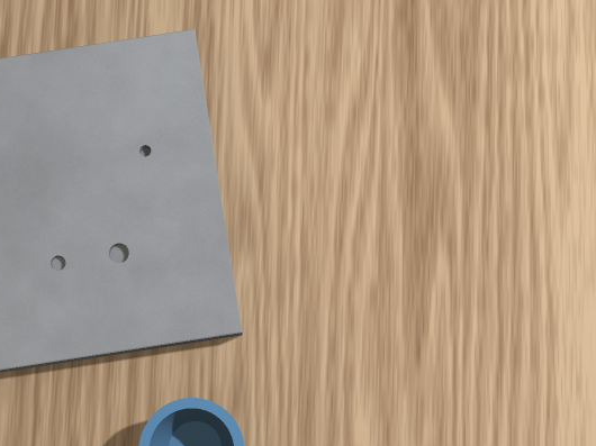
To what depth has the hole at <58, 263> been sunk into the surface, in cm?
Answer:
0.4
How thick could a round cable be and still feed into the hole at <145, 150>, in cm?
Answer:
0.6
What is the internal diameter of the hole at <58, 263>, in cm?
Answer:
0.7
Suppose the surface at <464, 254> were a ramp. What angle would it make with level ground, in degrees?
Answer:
0
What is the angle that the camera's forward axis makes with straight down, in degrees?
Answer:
11
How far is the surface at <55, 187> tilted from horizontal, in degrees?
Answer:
0
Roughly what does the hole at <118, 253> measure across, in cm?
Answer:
1.0
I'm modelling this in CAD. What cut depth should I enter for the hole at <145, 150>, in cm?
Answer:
0.6
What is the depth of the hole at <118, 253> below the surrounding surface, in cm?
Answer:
0.5
